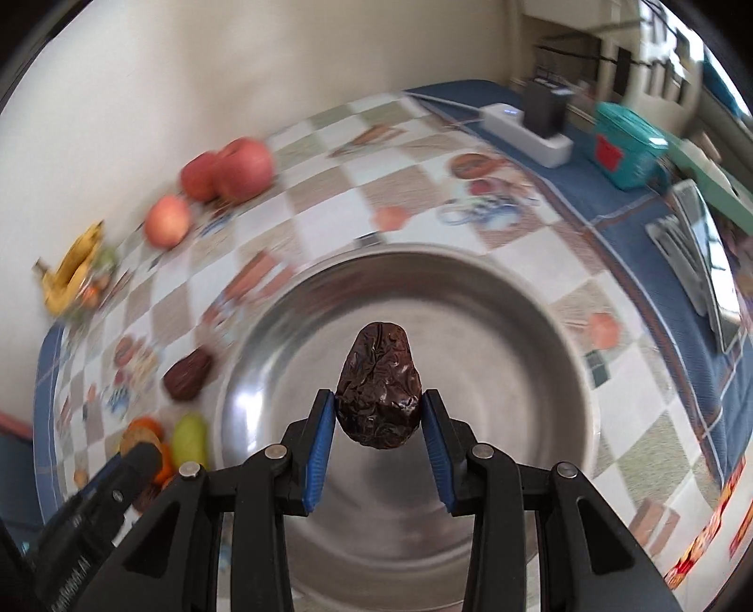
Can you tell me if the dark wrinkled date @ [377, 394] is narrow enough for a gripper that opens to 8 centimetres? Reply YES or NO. YES
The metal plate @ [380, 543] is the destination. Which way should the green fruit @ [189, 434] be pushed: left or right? right
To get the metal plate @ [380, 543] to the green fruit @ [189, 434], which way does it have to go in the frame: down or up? up
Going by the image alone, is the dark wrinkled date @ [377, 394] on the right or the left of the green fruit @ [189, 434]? right
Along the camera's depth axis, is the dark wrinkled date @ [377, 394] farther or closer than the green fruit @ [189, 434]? closer
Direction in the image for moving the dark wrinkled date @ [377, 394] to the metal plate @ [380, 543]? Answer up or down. down
